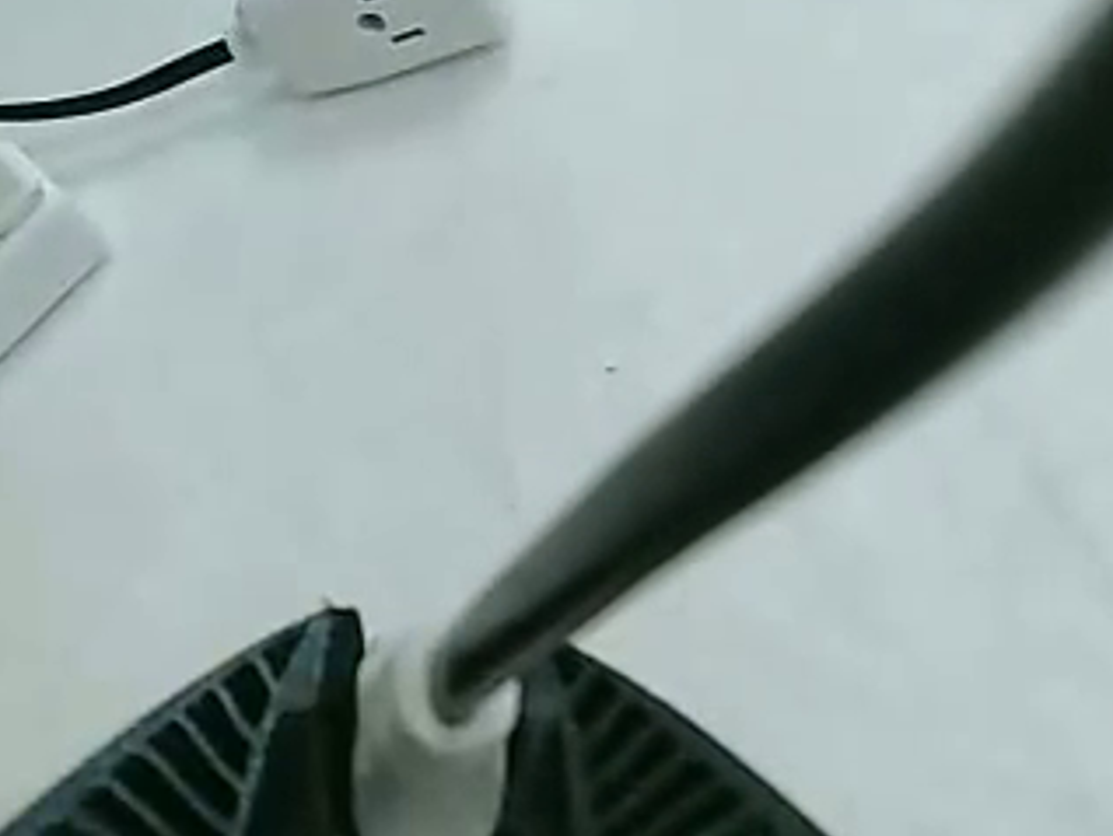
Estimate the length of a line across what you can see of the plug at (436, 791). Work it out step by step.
Real span: about 1.2 cm
Edges: (353, 779), (502, 801)
Apparent span = sqrt((502 - 353)^2 + (801 - 779)^2) = 151 px
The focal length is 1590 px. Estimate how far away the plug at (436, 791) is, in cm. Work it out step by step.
Depth = focal length * real span / apparent span = 1590 * 1.2 / 151 = 12.6 cm
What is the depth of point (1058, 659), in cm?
21.6
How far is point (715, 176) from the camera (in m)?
0.267
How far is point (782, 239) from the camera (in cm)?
25.7
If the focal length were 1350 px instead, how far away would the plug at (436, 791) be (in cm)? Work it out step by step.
Depth = focal length * real span / apparent span = 1350 * 1.2 / 151 = 10.7 cm
